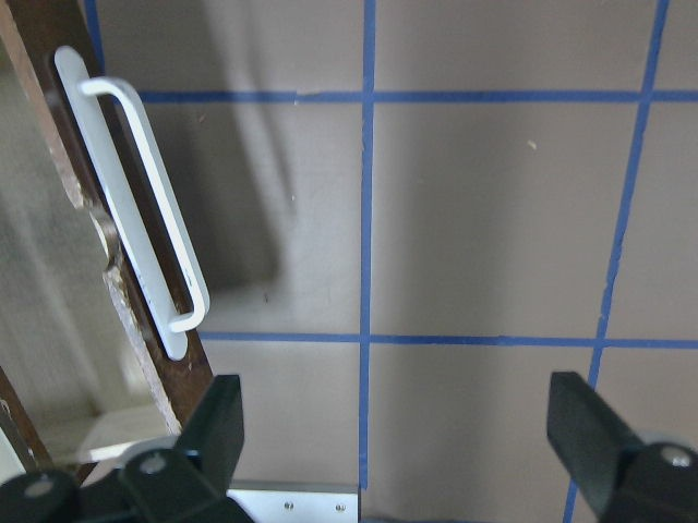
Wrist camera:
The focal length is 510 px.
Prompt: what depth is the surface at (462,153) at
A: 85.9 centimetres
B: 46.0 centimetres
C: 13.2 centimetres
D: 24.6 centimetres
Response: B

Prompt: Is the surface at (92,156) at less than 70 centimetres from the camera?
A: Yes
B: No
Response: A

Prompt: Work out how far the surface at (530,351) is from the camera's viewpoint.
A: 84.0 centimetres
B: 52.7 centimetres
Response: B

